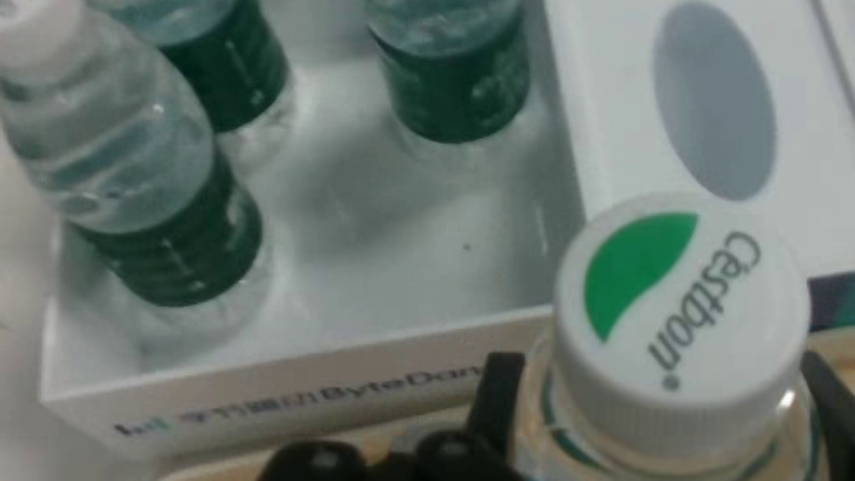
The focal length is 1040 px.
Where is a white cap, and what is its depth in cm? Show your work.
Position in the image: (677, 315)
Opposite edges: (681, 192), (681, 476)
Size in pixels = 476 − 192 = 284 px
True size ≈ 3.9 cm
Distance = focal length × true size / size in pixels = 1040 × 3.9 / 284 = 14.3 cm
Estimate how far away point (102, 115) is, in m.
0.32
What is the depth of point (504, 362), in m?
0.17
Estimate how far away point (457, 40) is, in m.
0.37
